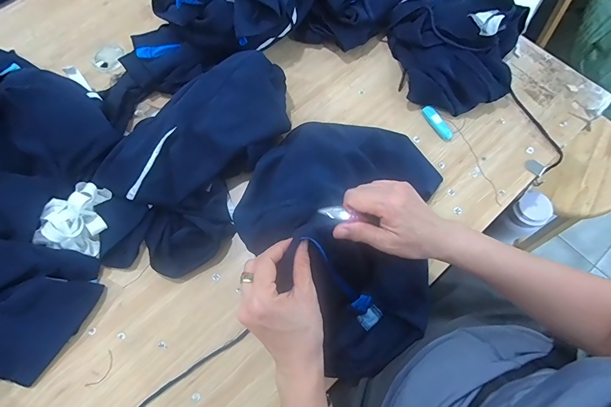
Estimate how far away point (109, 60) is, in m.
0.645
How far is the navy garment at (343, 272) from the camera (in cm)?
43.8
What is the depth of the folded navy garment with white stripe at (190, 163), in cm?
52.8
